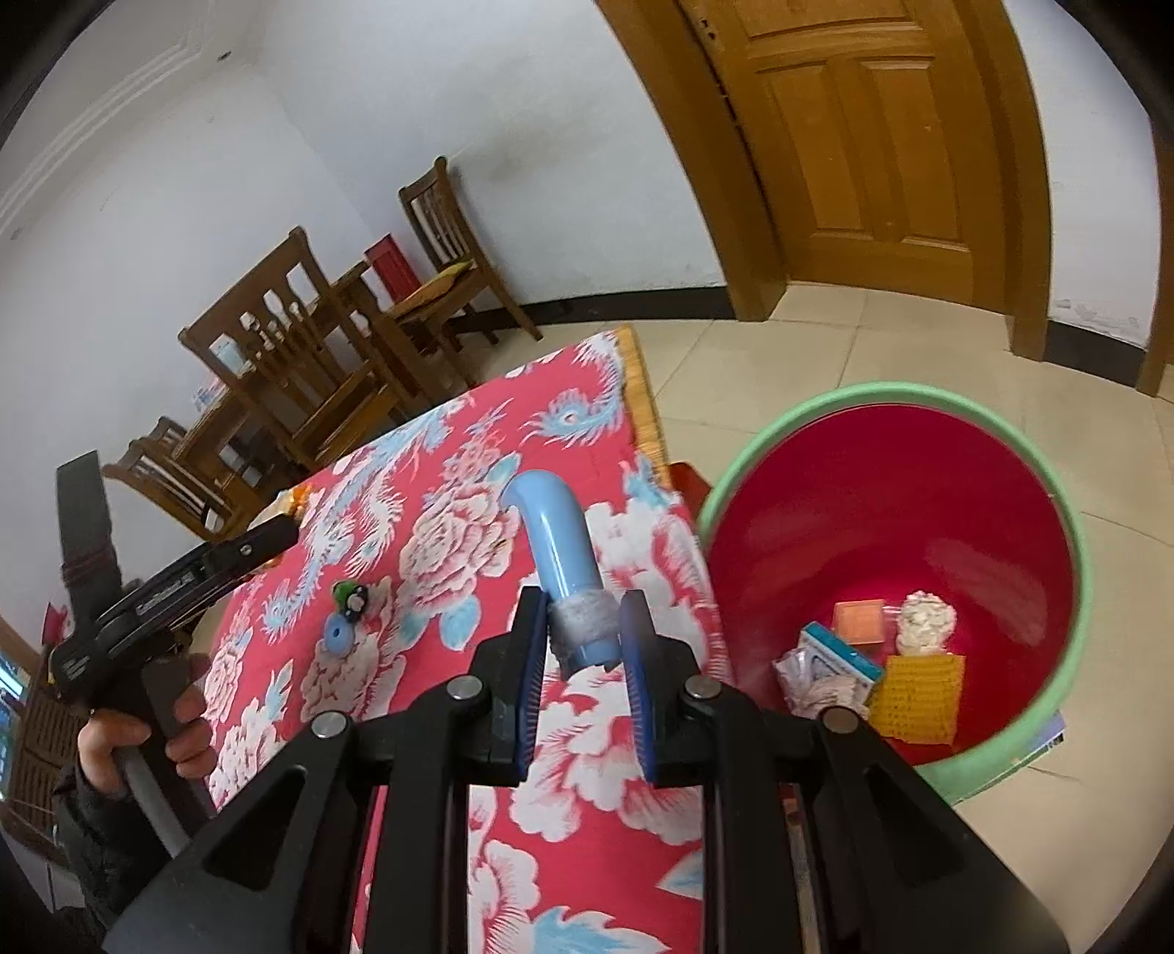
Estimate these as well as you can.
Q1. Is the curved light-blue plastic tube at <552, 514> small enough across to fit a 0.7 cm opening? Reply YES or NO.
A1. NO

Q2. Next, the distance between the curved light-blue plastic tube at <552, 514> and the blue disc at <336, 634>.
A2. I'd say 27.3 cm.

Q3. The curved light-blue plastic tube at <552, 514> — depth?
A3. Around 13.0 cm.

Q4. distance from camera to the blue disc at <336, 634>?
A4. Roughly 30.1 cm from the viewpoint.

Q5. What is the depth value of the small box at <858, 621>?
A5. Roughly 34.6 cm from the viewpoint.

